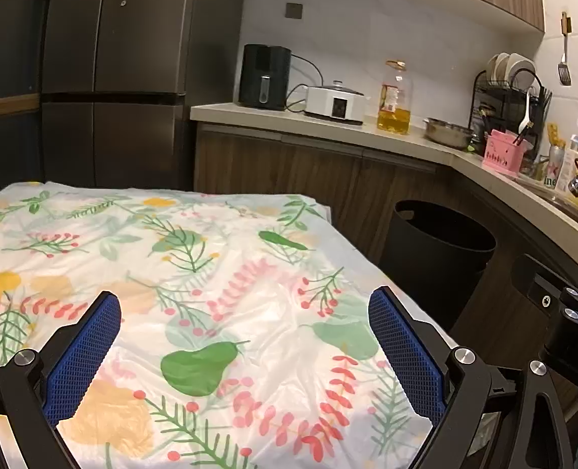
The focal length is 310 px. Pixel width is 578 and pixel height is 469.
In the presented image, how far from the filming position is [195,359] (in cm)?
27.1

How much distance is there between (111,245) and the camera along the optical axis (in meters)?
0.396

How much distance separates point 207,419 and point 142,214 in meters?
0.393

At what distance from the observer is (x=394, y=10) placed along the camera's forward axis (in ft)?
4.013

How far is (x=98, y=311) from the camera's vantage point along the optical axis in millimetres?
86

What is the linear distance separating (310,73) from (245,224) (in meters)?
1.185

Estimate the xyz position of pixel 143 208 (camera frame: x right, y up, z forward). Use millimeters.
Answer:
(-266, 46, 520)

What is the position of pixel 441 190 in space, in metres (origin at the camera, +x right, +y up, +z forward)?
(0.585, 0.153, 1.059)

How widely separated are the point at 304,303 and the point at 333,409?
0.147m

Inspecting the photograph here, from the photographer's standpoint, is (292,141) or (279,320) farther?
(292,141)

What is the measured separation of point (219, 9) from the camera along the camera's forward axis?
39.30 inches

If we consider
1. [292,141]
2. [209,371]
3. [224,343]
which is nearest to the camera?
[209,371]

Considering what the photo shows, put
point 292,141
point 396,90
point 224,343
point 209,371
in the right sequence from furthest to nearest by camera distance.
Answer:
1. point 396,90
2. point 292,141
3. point 224,343
4. point 209,371

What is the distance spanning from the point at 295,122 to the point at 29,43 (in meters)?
1.254

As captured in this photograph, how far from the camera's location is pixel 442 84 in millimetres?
1366

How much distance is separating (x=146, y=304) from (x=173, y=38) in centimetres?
88.0

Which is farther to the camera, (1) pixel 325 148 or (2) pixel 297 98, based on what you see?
(2) pixel 297 98

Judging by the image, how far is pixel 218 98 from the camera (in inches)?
49.50

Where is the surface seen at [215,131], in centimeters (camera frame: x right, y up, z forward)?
(-26.2, 37.6, 105.1)

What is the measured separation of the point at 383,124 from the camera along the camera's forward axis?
1301mm

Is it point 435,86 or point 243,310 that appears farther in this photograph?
point 435,86

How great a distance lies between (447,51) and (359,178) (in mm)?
1005

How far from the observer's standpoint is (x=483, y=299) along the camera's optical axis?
69.8cm
